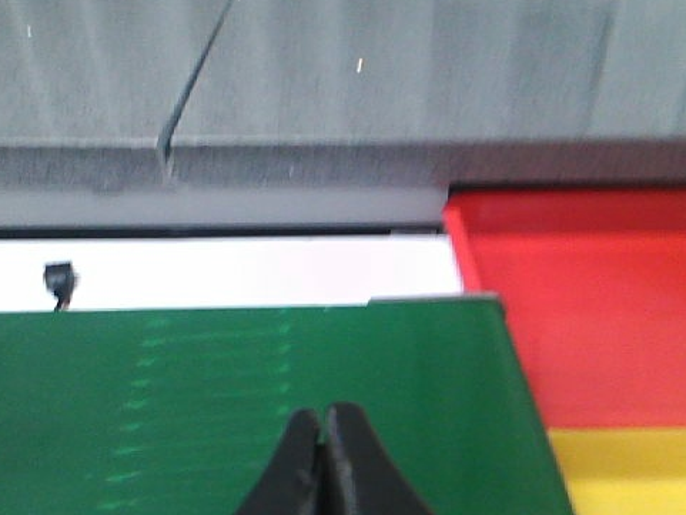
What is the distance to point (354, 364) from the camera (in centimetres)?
36.6

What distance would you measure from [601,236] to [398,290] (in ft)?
0.60

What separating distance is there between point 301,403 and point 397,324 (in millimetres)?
77

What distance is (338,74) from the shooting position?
2.095 feet

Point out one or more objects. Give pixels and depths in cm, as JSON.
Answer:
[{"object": "red plastic tray", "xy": [611, 301], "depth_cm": 51.8}]

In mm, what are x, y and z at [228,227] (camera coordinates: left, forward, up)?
(96, 585, 25)

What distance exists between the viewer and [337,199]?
0.57m

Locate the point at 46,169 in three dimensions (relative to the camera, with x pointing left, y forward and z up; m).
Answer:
(0.225, 0.531, 0.067)

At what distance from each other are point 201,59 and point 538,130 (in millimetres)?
323

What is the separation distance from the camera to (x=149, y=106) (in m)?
0.58

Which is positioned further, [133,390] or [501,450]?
[133,390]

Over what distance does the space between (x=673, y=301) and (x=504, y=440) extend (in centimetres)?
25.7

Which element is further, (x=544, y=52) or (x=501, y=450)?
(x=544, y=52)

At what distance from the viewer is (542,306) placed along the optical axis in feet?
1.69

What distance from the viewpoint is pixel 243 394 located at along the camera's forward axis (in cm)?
34.9

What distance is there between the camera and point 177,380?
0.36m

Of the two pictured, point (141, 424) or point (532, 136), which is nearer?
point (141, 424)

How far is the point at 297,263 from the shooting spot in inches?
21.99
